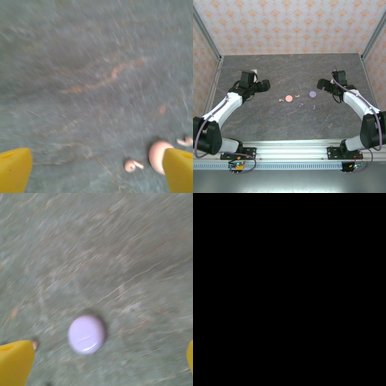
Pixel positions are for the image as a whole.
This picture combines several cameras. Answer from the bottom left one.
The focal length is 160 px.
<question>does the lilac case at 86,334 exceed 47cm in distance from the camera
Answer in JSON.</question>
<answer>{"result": false}</answer>
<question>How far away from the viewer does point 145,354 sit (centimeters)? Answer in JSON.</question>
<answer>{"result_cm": 18.6}</answer>
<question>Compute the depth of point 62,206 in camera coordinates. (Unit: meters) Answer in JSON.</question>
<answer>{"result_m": 0.280}</answer>
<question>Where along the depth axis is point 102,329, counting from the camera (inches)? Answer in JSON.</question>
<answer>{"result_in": 7.9}</answer>
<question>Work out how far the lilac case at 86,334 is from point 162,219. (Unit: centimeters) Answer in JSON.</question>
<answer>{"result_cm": 18.3}</answer>
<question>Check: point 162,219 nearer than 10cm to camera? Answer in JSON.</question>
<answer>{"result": false}</answer>
